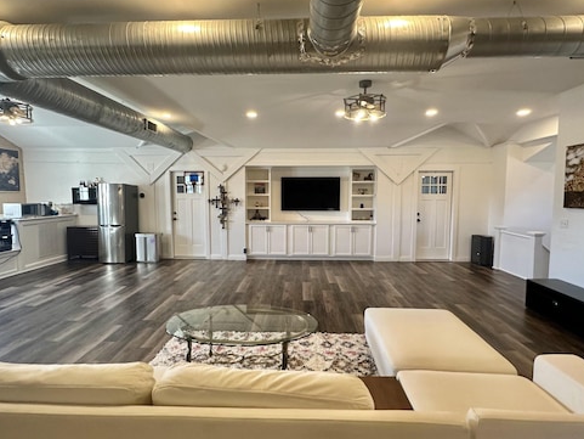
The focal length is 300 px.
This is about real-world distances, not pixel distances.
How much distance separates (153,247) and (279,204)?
2.87 m

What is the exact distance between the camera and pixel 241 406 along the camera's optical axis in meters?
1.04

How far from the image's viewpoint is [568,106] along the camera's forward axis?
11.9ft

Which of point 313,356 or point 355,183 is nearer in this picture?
point 313,356

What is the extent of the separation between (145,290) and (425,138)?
5.82 metres

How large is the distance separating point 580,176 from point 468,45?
261 centimetres

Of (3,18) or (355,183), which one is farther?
(355,183)

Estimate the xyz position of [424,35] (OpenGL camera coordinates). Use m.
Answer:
(0.87, 1.21, -1.99)

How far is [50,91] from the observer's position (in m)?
3.01

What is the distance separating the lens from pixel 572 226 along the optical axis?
3.60 m

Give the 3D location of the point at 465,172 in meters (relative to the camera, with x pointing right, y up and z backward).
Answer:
(3.62, 1.00, -6.35)

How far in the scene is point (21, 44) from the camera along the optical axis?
203cm

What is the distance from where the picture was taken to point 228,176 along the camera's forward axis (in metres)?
6.59

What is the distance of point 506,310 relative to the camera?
380 cm

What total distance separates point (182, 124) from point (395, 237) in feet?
15.7

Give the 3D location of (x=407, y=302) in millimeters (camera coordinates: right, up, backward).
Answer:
(1558, -1110, -4143)

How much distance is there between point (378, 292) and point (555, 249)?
7.43 ft

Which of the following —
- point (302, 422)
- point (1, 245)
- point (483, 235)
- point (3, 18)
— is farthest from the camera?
point (483, 235)

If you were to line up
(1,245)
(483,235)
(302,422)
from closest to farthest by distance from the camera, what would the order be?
(302,422) < (1,245) < (483,235)

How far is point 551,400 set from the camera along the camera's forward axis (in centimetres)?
148

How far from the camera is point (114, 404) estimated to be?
104cm

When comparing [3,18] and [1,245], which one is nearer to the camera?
[3,18]

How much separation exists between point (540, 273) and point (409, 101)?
3633mm
